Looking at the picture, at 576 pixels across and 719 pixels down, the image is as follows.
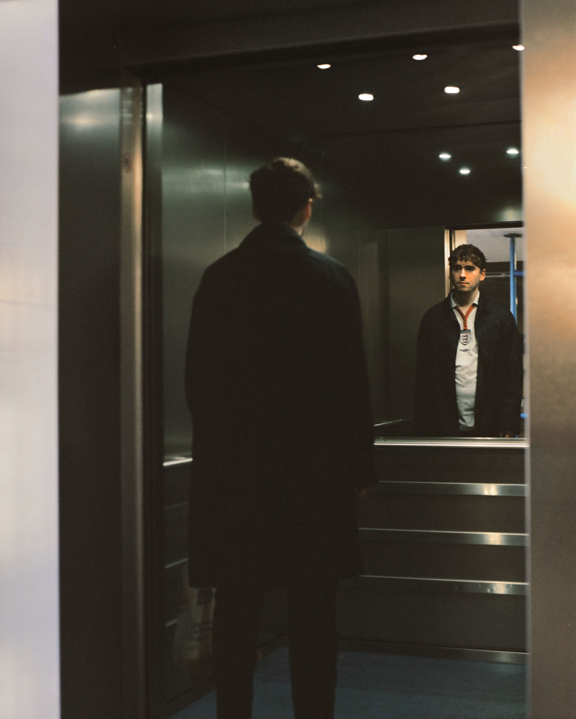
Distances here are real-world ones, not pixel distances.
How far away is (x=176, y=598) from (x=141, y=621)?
16cm

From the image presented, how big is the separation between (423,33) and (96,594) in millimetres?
2353

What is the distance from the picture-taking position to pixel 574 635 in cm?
242

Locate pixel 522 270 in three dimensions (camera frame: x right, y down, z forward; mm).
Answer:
(761, -290, 2549)

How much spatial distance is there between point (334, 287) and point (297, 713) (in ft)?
4.98

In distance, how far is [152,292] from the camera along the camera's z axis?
3062 mm

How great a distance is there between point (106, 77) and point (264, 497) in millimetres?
1704

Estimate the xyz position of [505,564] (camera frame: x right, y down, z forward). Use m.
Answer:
(0.79, 0.75, 2.84)

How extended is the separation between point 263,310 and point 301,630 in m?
1.15

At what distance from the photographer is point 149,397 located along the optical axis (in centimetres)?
308

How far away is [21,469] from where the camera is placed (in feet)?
9.64

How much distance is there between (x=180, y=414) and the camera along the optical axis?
301cm

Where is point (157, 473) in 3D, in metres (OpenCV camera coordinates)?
(-0.51, 0.45, 3.06)

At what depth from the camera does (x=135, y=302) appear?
305 cm

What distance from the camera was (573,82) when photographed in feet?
7.99

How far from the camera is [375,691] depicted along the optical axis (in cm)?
275

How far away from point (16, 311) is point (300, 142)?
1241 millimetres

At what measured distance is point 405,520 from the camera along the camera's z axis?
2844 millimetres
